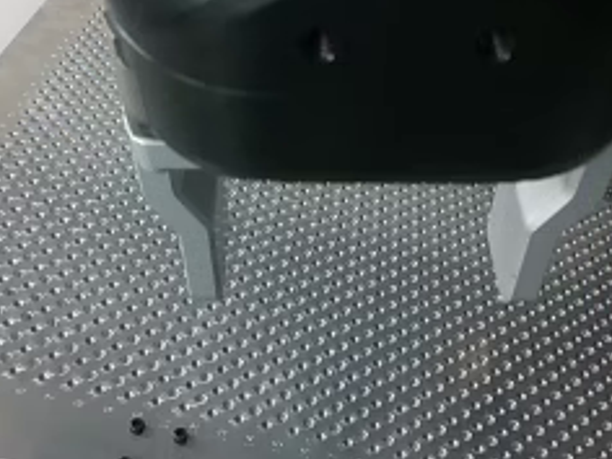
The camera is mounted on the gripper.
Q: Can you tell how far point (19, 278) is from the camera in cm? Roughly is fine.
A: 61
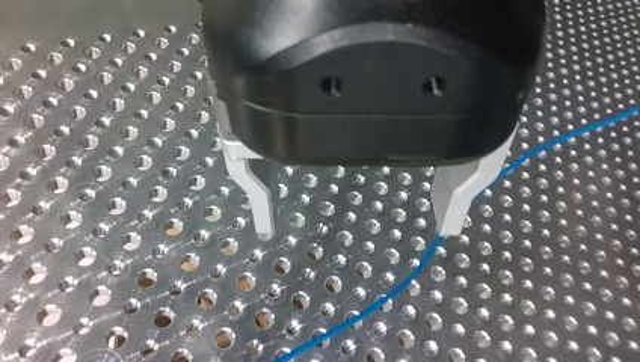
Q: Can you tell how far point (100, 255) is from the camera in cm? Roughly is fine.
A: 21
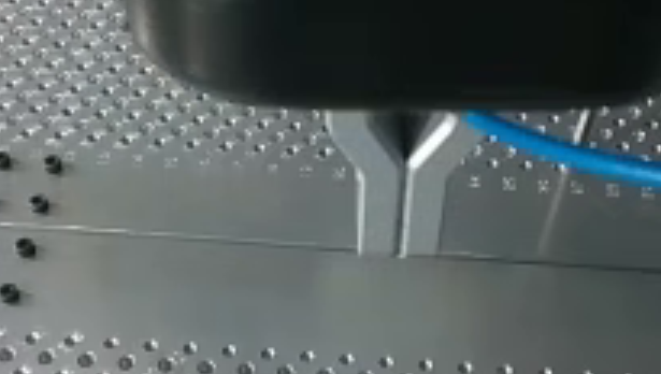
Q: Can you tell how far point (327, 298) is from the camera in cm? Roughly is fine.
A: 52
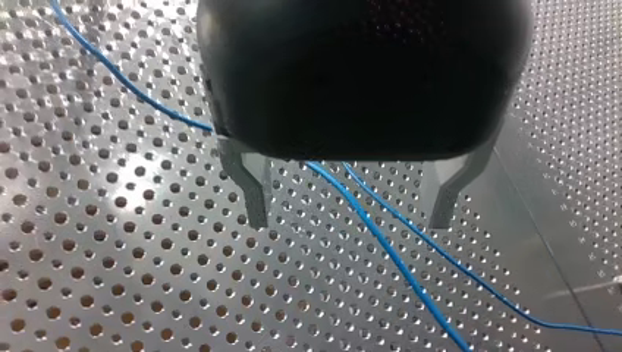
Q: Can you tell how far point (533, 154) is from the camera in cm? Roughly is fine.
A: 52
